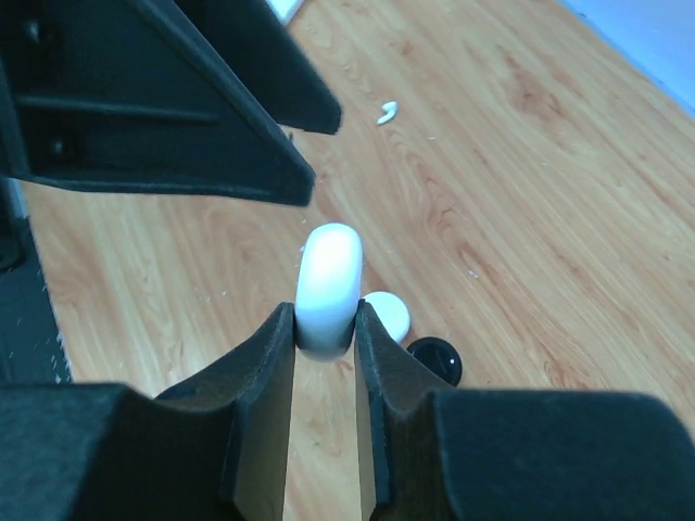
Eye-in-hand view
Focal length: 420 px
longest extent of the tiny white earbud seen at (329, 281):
0.045 meters
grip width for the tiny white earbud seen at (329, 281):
0.020 meters
